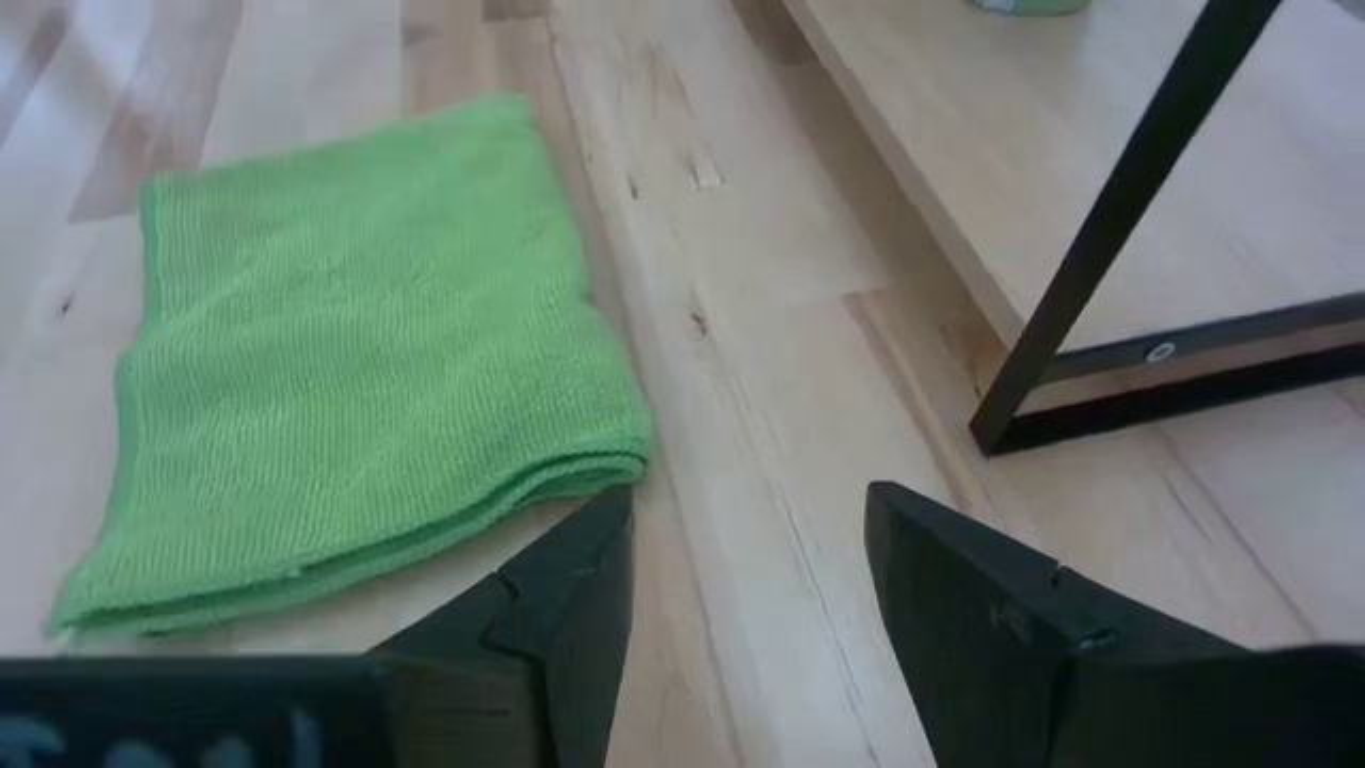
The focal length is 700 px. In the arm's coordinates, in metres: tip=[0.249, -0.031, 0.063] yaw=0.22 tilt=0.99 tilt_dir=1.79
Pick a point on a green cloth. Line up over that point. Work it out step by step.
Green cloth: pixel (376, 391)
Spot straight below the gripper: (726, 654)
Error right in the image: about -0.103 m
Error up in the image: about 0.072 m
Image right, in the arm's axes = (cos(yaw), sin(yaw)) = (cos(0.22), sin(0.22)) = (0.976, 0.218)
Image up, in the arm's axes = (-sin(yaw), cos(yaw)) = (-0.218, 0.976)
Move = error right * image right + error up * image up = -0.103 * (0.976, 0.218) + 0.072 * (-0.218, 0.976) = (-0.116, 0.048) m
Goal = tip + move = (0.249, -0.031) + (-0.116, 0.048) = (0.133, 0.017) m
Length of the move = sqrt((-0.116)^2 + 0.048^2) = 0.126 m
Lined up before the move (within 0.02 m)? 0.126 >= 0.02, so no
